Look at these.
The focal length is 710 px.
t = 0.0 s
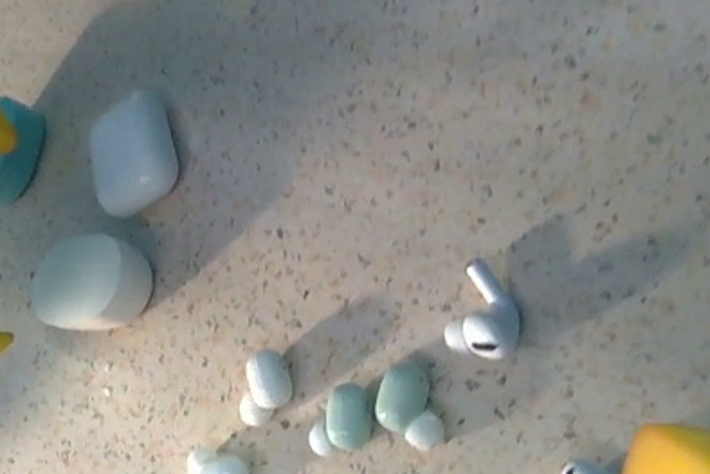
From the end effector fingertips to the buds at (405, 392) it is 5.5 inches.
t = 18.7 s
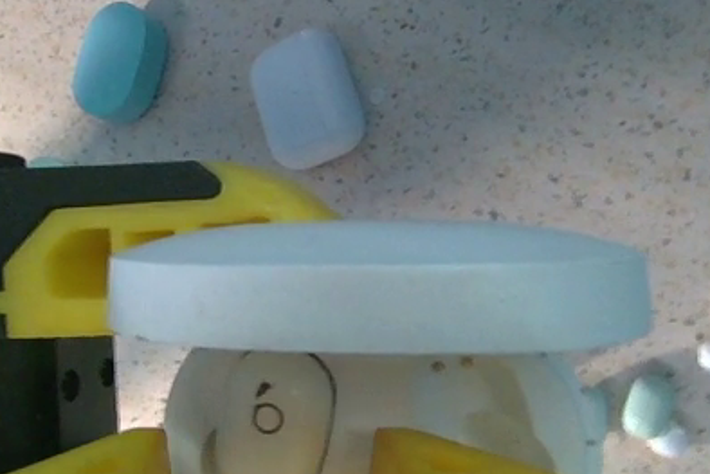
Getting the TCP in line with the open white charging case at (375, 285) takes 0.3 inches right and 1.5 inches up.
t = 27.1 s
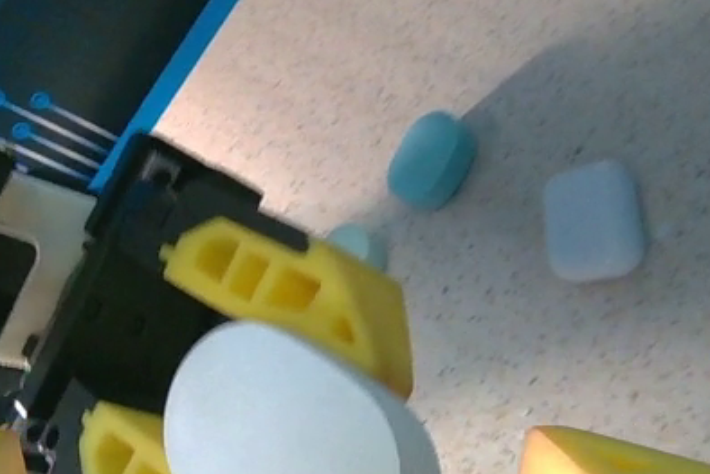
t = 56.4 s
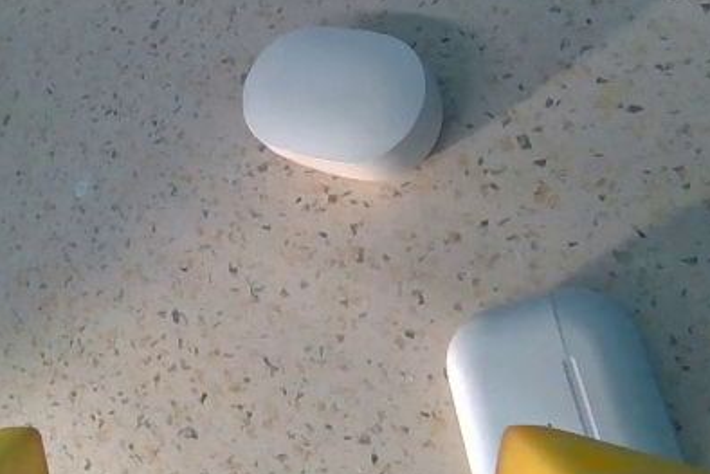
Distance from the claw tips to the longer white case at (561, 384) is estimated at 3.5 inches.
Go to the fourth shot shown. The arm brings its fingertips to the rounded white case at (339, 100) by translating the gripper 0.8 inches right, 0.4 inches up and 4.8 inches forward.
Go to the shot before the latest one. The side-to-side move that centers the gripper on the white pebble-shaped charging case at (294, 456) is 0.2 inches right.
